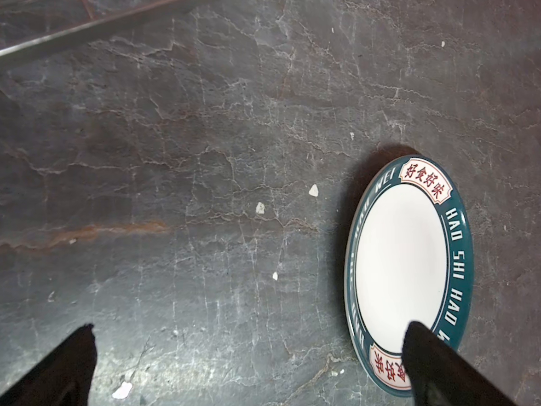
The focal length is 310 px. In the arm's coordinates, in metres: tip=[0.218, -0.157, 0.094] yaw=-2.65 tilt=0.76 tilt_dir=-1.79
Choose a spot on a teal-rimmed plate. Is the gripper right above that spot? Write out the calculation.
Teal-rimmed plate: pixel (405, 267)
Spot straight below the gripper: (162, 279)
Offset right in the image ≈ 0.212 m
Offset up in the image ≈ -0.019 m, ignoring height (the point only appears above the landing spot because of the viewpoint)
Image right, in the arm's axes = (cos(yaw), sin(yaw)) = (cos(-2.65), sin(-2.65)) = (-0.882, -0.472)
Image up, in the arm's axes = (-sin(yaw), cos(yaw)) = (0.472, -0.882)
Move = offset right × image right + offset up × image up = 0.212 × (-0.882, -0.472) + (-0.019) × (0.472, -0.882) = (-0.196, -0.083) m
New position = tip + move = (0.218, -0.157) + (-0.196, -0.083) = (0.022, -0.240) m
Length of the move = √((-0.196)² + (-0.083)²) = 0.213 m
Lined up (within 0.02 m)? 0.213 ≥ 0.02, so no
